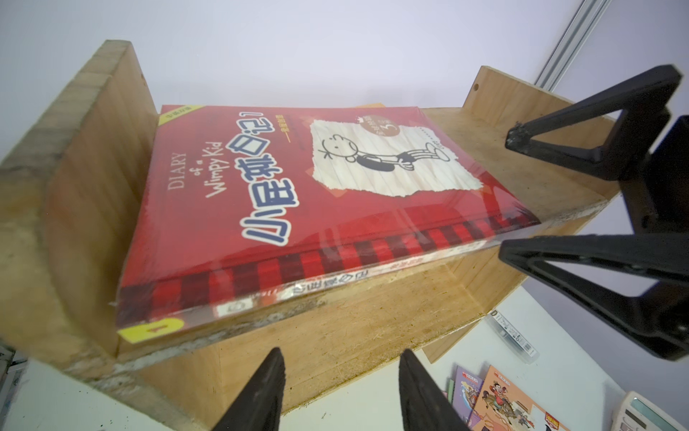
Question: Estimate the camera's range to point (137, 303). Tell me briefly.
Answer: The estimated depth of point (137, 303) from the camera is 3.3 inches.

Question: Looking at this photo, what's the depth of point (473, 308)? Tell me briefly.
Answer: Point (473, 308) lies at roughly 15.2 inches from the camera.

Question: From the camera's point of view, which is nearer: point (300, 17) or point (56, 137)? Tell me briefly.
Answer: Of point (300, 17) and point (56, 137), the shallower in depth is point (56, 137).

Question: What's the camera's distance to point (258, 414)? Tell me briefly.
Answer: The depth of point (258, 414) is 2.6 inches.

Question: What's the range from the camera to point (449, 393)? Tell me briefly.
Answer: Point (449, 393) is at a depth of 19.1 inches.

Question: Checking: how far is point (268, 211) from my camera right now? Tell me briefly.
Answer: In camera coordinates, point (268, 211) has a depth of 4.7 inches.

